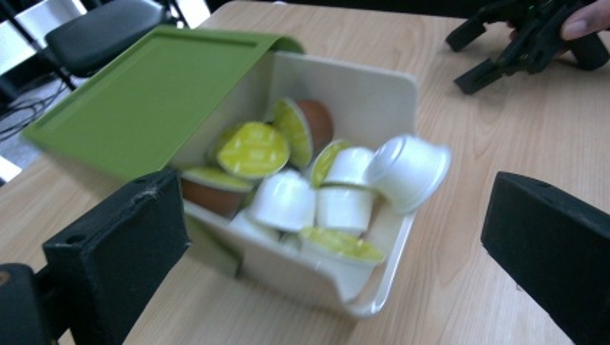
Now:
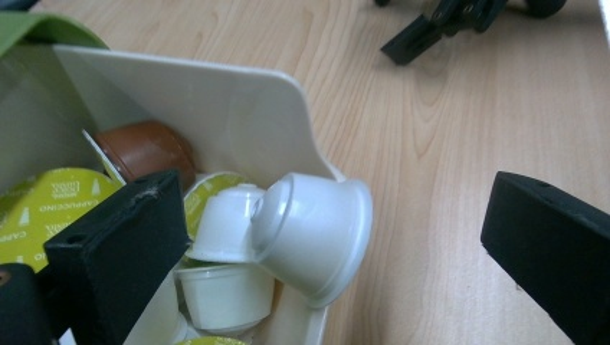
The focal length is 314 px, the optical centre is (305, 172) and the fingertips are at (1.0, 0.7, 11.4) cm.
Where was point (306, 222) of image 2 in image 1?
[409, 162]
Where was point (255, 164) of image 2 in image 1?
[367, 134]
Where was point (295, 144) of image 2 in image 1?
[401, 123]
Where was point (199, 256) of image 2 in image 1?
[333, 180]
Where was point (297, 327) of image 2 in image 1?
[390, 229]
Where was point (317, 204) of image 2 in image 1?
[418, 153]
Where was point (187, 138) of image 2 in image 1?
[330, 114]
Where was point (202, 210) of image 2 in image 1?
[333, 158]
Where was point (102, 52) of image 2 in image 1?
[302, 57]
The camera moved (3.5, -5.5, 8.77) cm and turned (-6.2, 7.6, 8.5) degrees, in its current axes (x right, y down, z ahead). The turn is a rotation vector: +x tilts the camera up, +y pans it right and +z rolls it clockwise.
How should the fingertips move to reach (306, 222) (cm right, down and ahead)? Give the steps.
Match in image 1: (409, 162)
Lens distortion: small
Corrected for the turn = (409, 162) rotated by (6.2, -7.6, -8.5) degrees = (360, 117)
Shift in y = 117 - 222 = -105 px
Pixels from centre = 117 - 172 = -55 px
Depth = (focal length * move down - pixels from centre * move ahead) / shift = (314 * (-5.5) - (-55) * 8.77) / (-105) = (-1727 - (-482.35)) / (-105) = -1244.65 / (-105) = 11.9 cm
Right of the camera = (x - centre x) * depth / focal length = (306 - 305) * 11.9 / 314 = 0.0 cm
Down from the camera = (y - centre y) * depth / focal length = (222 - 172) * 11.9 / 314 = 1.9 cm
Offset = (right, down, depth) - fingertips = (0.0, 1.9, 11.9) - (1.0, 0.7, 11.4) = (-1.0, 1.2, 0.5) cm
If I closed now, would that point be between the fingertips? maybe
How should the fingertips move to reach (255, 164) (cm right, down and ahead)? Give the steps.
Match in image 1: (367, 134)
Lens distortion: small
Corrected for the turn = (367, 134) rotated by (6.2, -7.6, -8.5) degrees = (317, 94)
Shift in y = 94 - 164 = -70 px
Pixels from centre = 94 - 172 = -78 px
Depth = (focal length * move down - pixels from centre * move ahead) / shift = (314 * (-5.5) - (-78) * 8.77) / (-70) = (-1727 - (-684.06)) / (-70) = -1042.94 / (-70) = 14.9 cm
Right of the camera = (x - centre x) * depth / focal length = (255 - 305) * 14.9 / 314 = -2.4 cm
Down from the camera = (y - centre y) * depth / focal length = (164 - 172) * 14.9 / 314 = -0.4 cm
Offset = (right, down, depth) - fingertips = (-2.4, -0.4, 14.9) - (1.0, 0.7, 11.4) = (-3.4, -1.1, 3.5) cm
If I closed now, would that point be between the fingertips? no
